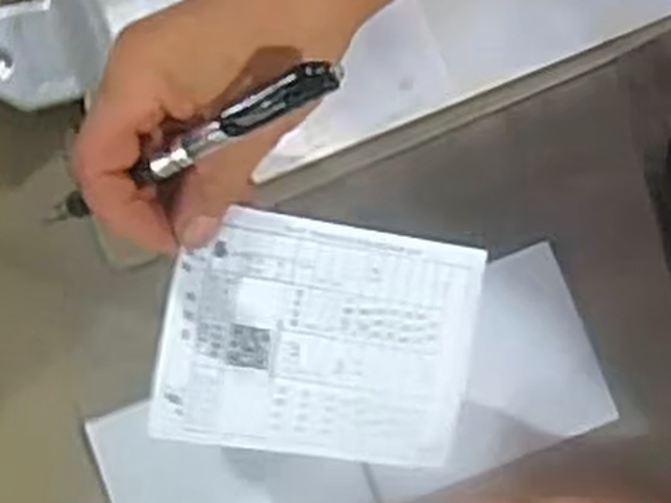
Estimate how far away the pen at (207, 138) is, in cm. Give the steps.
Edges: (54, 219), (339, 64)
Actual span across the view ~ 11.8 cm
Span in pixels = sqrt((339 - 54)**2 + (219 - 64)**2) = 324 px
Focal length ~ 1080 px
Depth = focal length * actual span / span in pixels = 1080 * 11.8 / 324 = 39.3 cm
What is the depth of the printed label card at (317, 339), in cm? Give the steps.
Edges: (163, 311), (472, 358)
Actual span across the view ~ 12.5 cm
Span in pixels = sqrt((472 - 163)**2 + (358 - 311)**2) = 313 px
Depth = focal length * actual span / span in pixels = 1080 * 12.5 / 313 = 43.1 cm
